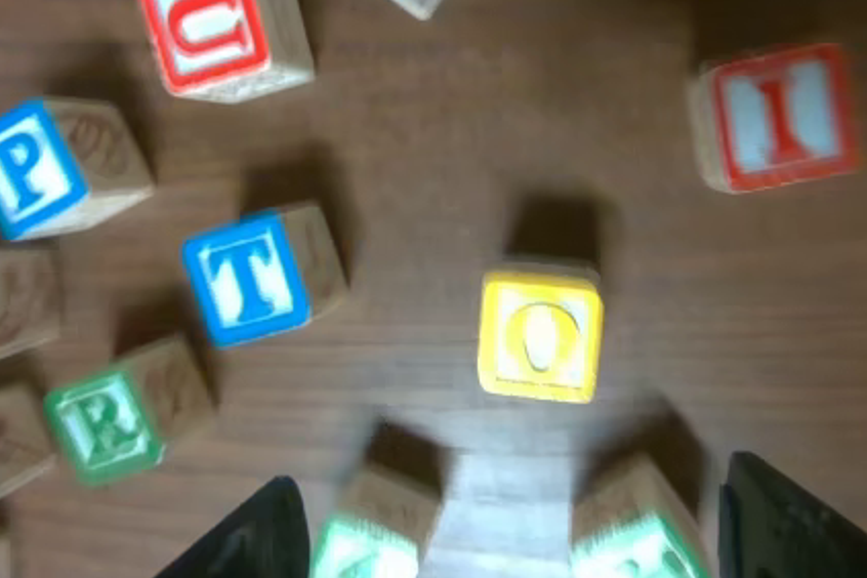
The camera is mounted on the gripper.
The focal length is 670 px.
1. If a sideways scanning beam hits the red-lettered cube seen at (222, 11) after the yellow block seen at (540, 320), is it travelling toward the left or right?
Left
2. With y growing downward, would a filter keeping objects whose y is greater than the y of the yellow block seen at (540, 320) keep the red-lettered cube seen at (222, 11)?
No
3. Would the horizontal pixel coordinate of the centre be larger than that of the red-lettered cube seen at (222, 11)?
Yes
